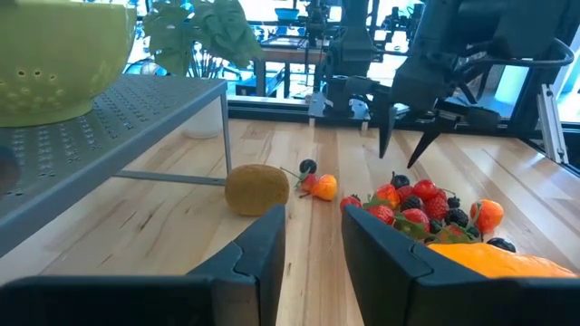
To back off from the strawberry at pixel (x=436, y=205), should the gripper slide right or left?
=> left
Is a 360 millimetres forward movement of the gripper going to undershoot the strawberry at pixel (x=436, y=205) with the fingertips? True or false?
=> False
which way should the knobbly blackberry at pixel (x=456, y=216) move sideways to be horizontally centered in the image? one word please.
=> left
